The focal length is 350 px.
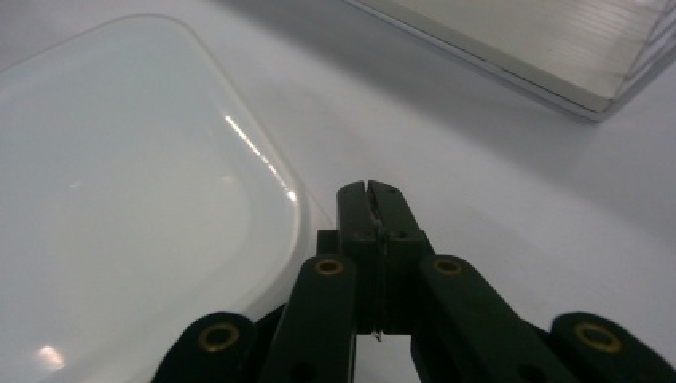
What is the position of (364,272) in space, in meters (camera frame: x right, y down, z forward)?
(0.006, 0.018, 0.078)

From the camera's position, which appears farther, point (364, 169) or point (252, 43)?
point (252, 43)

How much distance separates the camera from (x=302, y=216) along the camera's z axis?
0.162 m

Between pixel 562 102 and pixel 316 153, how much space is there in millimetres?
129

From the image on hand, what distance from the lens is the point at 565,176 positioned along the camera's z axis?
0.540 feet

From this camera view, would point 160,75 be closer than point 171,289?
No

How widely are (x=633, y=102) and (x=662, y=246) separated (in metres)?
0.076

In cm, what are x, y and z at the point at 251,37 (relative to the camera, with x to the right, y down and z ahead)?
(-5.3, -9.5, 21.3)

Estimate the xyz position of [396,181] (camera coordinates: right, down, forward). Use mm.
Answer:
(29, -5, 170)

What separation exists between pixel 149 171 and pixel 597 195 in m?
0.220

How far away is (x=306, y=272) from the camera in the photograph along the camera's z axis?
69mm

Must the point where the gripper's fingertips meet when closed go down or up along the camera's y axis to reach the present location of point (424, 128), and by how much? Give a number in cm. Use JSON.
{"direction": "up", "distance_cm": 3.9}

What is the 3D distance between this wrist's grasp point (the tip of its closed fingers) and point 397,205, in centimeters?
2.0

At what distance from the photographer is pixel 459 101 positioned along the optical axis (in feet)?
0.606

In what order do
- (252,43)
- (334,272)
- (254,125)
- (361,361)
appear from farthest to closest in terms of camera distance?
(252,43) > (254,125) > (361,361) > (334,272)

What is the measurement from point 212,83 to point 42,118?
3.96 inches

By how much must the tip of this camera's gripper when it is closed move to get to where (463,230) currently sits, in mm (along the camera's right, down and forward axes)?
(48, 11, 45)

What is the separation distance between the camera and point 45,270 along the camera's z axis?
162 mm

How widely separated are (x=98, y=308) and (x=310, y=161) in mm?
117

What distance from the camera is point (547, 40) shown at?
0.178m

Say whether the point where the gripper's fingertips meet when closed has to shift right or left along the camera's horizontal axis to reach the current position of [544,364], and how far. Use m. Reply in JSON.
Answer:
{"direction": "right", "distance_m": 0.019}

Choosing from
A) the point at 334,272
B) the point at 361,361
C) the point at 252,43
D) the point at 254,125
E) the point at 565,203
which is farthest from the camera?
the point at 252,43

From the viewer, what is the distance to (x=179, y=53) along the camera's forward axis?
0.692 feet

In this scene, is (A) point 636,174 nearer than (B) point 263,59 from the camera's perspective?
Yes

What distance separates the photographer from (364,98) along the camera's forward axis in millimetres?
189

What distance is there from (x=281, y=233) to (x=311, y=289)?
0.099 m

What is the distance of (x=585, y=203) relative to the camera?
0.521 feet
